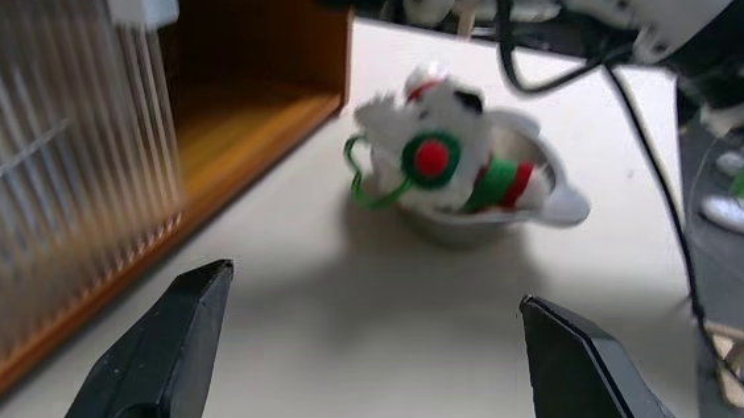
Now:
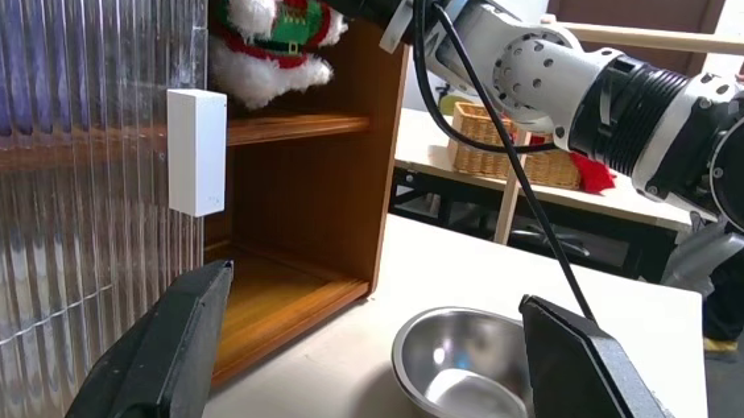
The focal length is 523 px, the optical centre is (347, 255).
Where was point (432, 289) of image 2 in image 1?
hidden
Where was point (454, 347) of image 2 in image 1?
hidden
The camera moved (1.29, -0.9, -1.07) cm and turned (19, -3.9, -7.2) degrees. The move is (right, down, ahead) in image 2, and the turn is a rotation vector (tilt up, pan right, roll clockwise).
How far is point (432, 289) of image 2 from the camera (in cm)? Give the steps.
Match in image 1: hidden, so can't triangulate
Estimated depth ≈ 55.2 cm
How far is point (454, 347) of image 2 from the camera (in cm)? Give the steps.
Match in image 1: hidden, so can't triangulate
Estimated depth ≈ 40.3 cm
